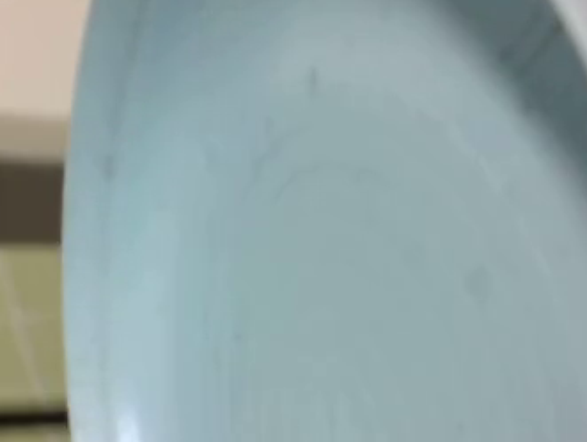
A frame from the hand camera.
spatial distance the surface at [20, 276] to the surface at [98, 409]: 11.8 inches
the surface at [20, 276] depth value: 21.3 inches
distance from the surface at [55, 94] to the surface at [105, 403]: 16.5 inches
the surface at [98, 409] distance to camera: 10.1 inches
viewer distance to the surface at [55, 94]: 25.5 inches
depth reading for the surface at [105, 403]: 10.1 inches
